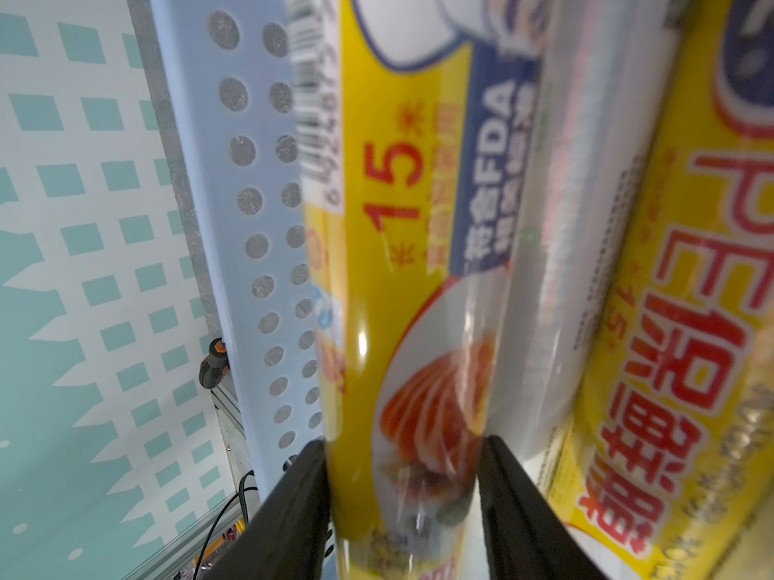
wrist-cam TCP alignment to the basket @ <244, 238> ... Left by 5.7 centimeters, up by 4.8 centimeters.
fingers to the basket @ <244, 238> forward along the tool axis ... 4.7 centimeters.
